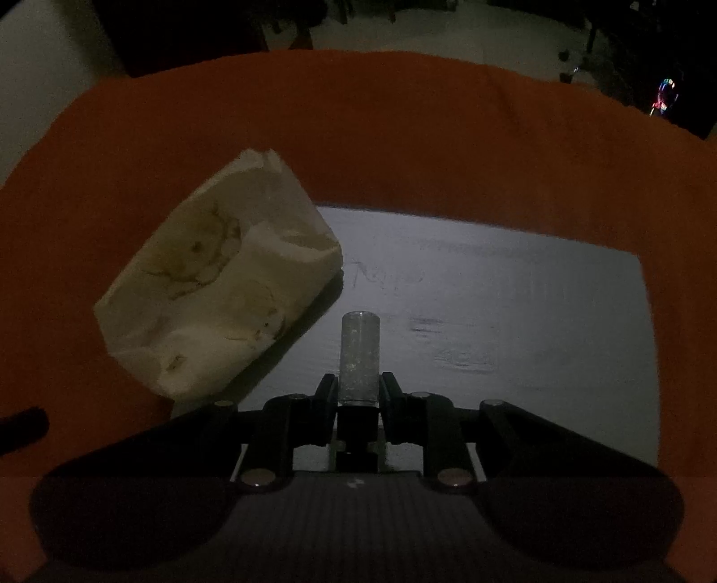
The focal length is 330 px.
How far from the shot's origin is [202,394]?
0.183 metres

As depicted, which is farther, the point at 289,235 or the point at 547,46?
the point at 547,46

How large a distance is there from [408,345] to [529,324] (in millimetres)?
85

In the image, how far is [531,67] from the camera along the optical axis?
47.47 inches

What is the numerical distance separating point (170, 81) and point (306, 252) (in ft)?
1.974

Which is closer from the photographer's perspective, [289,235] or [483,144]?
[289,235]

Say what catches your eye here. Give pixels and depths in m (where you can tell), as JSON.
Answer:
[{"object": "pouch", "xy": [215, 291], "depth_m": 0.183}, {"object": "tube", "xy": [359, 354]}]

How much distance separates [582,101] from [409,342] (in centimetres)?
47.2

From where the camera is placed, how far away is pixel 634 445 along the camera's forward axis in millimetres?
164

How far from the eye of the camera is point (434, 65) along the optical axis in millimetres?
398

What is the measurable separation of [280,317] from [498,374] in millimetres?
142

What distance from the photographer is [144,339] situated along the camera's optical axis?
164 mm

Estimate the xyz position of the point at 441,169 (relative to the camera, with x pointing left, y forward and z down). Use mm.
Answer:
(-78, 310, -135)

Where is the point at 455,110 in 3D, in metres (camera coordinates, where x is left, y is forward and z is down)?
(-0.113, 0.349, -0.237)

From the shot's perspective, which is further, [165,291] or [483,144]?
[483,144]

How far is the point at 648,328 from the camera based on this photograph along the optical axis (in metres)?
0.197

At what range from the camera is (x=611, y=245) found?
0.855ft

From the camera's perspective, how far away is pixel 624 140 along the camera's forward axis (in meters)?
0.319
